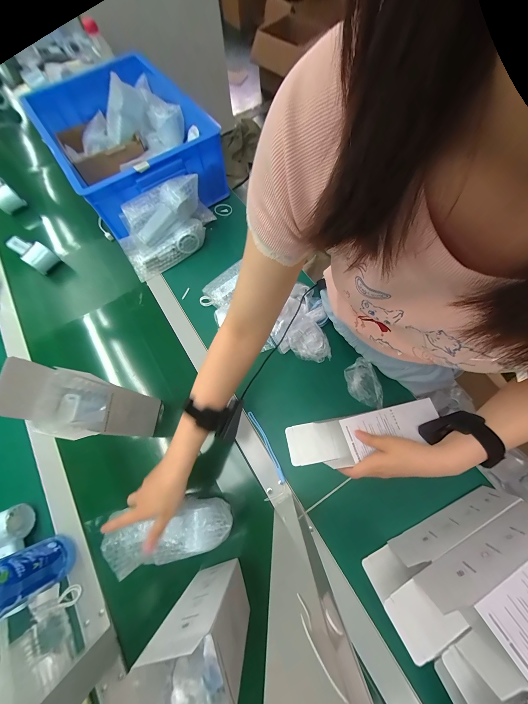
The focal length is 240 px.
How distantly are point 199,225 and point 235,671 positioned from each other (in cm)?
74.5

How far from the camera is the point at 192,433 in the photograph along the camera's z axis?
0.33 metres

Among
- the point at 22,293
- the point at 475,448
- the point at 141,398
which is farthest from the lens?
the point at 22,293

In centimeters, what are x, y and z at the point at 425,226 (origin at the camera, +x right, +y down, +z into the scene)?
(9.8, -7.6, 14.7)

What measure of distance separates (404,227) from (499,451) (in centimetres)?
32.0

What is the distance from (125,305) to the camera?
22.93 inches

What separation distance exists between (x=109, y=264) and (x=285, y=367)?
0.58m

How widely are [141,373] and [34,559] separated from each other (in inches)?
17.09

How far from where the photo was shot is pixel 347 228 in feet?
0.50

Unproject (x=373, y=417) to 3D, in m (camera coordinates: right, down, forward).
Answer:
(0.181, 0.109, 0.403)

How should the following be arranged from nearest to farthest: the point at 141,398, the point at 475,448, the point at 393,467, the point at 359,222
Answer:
the point at 359,222 < the point at 475,448 < the point at 393,467 < the point at 141,398

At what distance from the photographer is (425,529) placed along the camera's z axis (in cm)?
39.0

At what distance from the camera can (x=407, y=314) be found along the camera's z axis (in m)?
0.23

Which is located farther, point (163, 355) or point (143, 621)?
point (163, 355)

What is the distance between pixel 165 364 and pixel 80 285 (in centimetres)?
31.0

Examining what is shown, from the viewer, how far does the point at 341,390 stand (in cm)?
50.9

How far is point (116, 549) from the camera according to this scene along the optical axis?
1.182ft

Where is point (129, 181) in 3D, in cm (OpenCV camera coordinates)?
(-28.6, -36.5, 51.9)

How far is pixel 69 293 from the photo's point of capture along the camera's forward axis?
0.66m

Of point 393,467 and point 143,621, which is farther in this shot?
point 143,621

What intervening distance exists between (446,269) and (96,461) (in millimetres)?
699

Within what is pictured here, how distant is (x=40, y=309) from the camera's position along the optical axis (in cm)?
63.4

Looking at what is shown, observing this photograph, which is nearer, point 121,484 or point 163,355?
point 121,484
